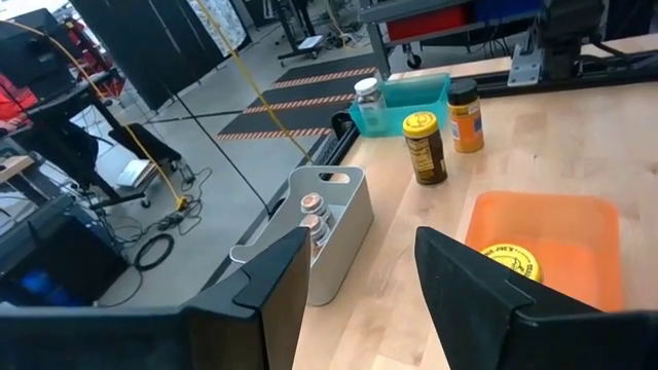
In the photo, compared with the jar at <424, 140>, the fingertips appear lower.
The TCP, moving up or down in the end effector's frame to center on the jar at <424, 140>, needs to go 4.2 cm down.
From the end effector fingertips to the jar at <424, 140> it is 39.2 cm.
